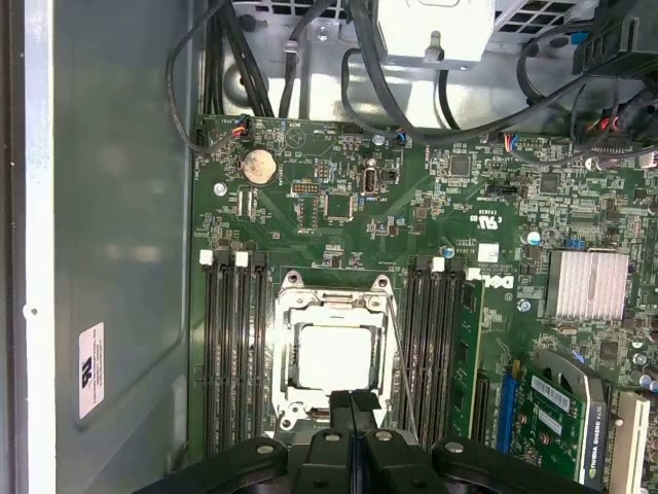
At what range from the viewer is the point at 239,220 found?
25.2 cm

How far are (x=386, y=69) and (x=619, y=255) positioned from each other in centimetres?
19.0

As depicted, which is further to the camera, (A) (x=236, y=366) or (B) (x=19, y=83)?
(A) (x=236, y=366)

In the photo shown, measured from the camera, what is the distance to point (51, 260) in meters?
0.102

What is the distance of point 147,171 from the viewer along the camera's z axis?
0.187m

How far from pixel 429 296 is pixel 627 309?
13.6 centimetres

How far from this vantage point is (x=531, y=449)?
236 mm

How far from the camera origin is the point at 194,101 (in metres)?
0.249

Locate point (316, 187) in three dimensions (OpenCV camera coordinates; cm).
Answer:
(-0.7, -4.0, 25.3)

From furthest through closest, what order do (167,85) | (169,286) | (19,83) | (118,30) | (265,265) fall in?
(265,265) > (169,286) > (167,85) > (118,30) > (19,83)

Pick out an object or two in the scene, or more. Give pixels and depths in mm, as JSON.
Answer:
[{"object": "shiny steel socket bracket", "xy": [331, 301], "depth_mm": 253}, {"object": "green circuit board", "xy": [339, 220], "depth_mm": 255}, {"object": "grey sheet-metal case wall", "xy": [124, 206], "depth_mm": 166}, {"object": "small square cpu", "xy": [331, 355], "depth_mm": 254}]

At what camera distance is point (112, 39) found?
0.147 m

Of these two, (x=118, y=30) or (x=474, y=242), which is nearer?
(x=118, y=30)

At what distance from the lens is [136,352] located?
7.19 inches

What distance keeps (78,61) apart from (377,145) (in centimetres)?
16.7

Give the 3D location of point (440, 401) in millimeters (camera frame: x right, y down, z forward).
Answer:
(74, 97, 266)

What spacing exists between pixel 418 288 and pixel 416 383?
6.2 centimetres

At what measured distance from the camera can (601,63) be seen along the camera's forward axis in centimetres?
19.2
